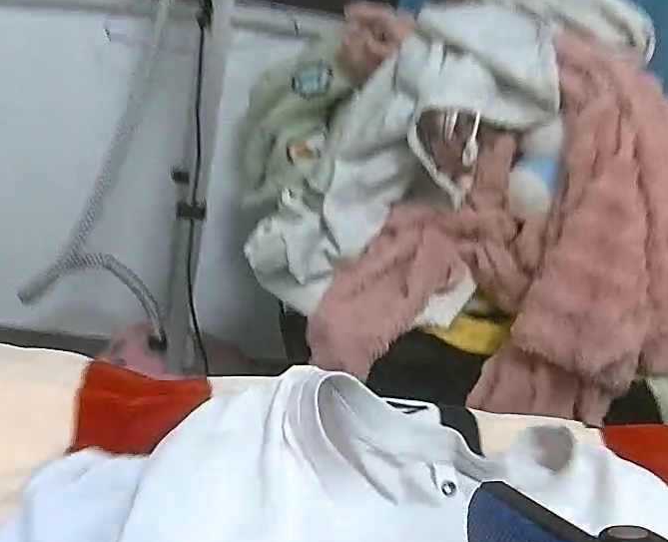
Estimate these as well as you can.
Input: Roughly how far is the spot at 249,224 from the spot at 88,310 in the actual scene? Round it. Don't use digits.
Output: Forty-eight centimetres
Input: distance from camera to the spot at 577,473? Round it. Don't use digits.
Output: Forty-eight centimetres
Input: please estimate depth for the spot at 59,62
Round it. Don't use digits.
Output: One hundred fifty centimetres
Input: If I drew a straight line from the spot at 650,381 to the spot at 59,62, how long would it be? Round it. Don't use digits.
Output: One hundred thirty-four centimetres
